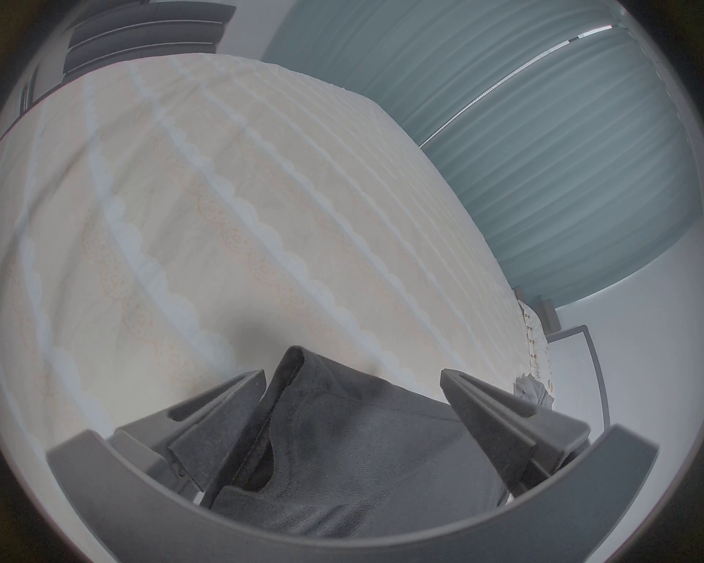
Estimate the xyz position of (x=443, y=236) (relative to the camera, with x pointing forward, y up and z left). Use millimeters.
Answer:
(382, 99, -202)

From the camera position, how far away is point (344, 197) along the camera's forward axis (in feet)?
0.68

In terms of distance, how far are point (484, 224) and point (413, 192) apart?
3.644 ft

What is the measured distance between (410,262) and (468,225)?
63.0cm

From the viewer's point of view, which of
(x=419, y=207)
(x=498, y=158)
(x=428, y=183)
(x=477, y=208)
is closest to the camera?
(x=419, y=207)

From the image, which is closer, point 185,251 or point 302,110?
point 185,251

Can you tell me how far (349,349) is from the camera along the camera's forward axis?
13.9 cm

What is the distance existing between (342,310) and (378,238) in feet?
0.35

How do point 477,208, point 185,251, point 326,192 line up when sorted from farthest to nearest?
point 477,208 > point 326,192 > point 185,251

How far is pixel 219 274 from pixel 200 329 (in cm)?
3.5

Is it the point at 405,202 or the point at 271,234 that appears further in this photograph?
the point at 405,202

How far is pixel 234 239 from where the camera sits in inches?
4.51

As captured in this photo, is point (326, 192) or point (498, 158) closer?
point (326, 192)

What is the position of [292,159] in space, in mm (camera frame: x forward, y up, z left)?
(180, 132, 62)

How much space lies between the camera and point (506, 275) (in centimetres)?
124.1

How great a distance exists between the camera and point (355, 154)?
28.0 centimetres

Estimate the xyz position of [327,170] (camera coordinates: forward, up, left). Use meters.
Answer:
(0.210, 0.135, 0.027)

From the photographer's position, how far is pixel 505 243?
3.653ft

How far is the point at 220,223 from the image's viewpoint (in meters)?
0.11

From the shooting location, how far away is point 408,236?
0.27m

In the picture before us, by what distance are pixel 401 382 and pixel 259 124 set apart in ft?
1.04

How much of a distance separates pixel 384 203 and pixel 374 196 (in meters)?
0.02

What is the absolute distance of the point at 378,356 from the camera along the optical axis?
15.3 centimetres
